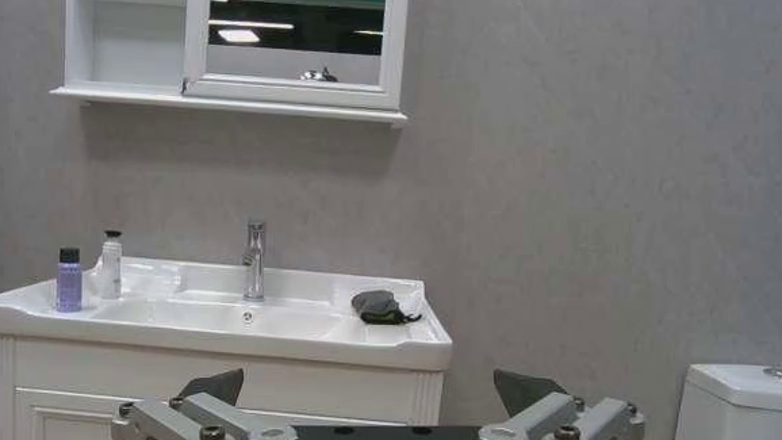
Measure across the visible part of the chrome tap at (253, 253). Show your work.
Physical span ≈ 19.0 cm
Endpoints: (252, 301), (255, 220)
Span in the image = √((255 − 252)² + (301 − 220)²) = 81 px
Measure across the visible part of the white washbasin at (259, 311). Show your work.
Physical span ≈ 82.6 cm
Endpoints: (14, 290), (442, 327)
Span in the image = √((442 − 14)² + (327 − 290)²) = 430 px
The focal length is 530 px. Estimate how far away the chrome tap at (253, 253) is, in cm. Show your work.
Depth = focal length × physical span / span in the image = 530 × 19.0 / 81 = 124.3 cm
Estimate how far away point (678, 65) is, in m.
1.151
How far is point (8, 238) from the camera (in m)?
1.302
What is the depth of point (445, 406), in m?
1.282
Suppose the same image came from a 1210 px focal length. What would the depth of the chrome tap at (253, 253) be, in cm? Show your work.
Depth = focal length × physical span / span in the image = 1210 × 19.0 / 81 = 283.8 cm
